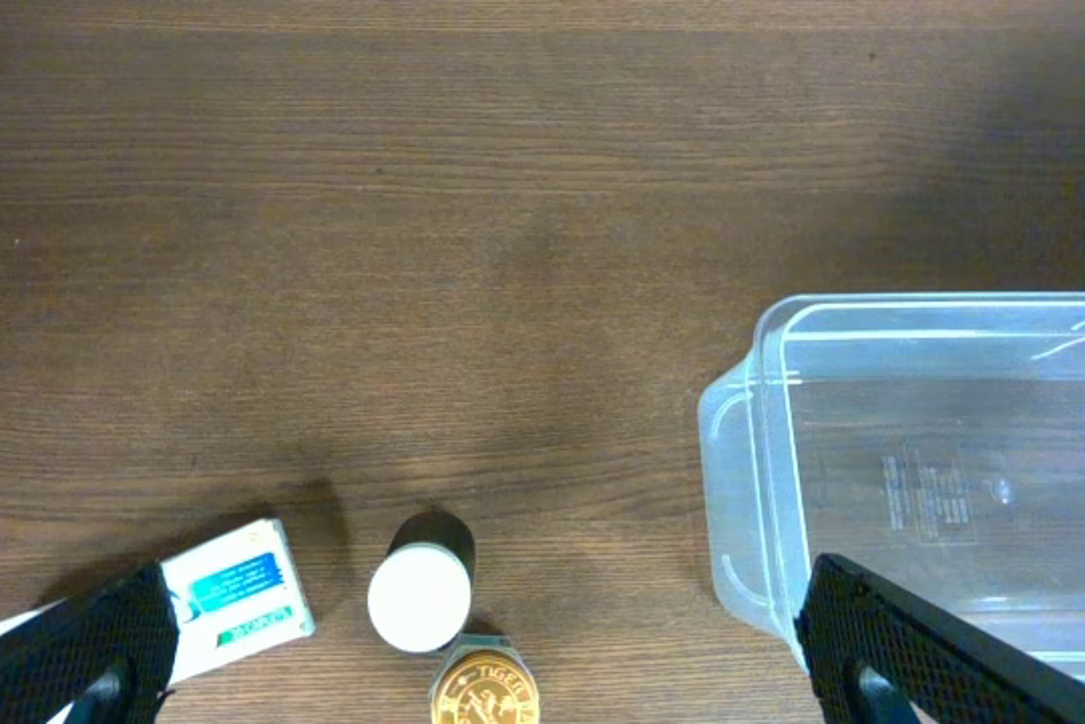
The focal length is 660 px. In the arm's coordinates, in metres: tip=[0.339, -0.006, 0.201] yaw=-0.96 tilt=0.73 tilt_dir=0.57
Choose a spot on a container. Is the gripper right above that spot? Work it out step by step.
Container: at (919, 419)
Going straight down, the gripper lands at: (478, 571)
Offset right in the image ≈ 0.223 m
Offset up in the image ≈ 0.070 m
Image right, in the arm's axes = (cos(yaw), sin(yaw)) = (cos(-0.96), sin(-0.96)) = (0.574, -0.819)
Image up, in the arm's axes = (-sin(yaw), cos(yaw)) = (0.819, 0.574)
Move = offset right · image right + offset up · image up = 0.223 · (0.574, -0.819) + 0.070 · (0.819, 0.574) = (0.185, -0.142) m
Target = tip + move = (0.339, -0.006) + (0.185, -0.142) = (0.524, -0.148) m
Length of the move = √(0.185² + (-0.142)²) = 0.233 m
Lined up (within 0.02 m)? 0.233 ≥ 0.02, so no
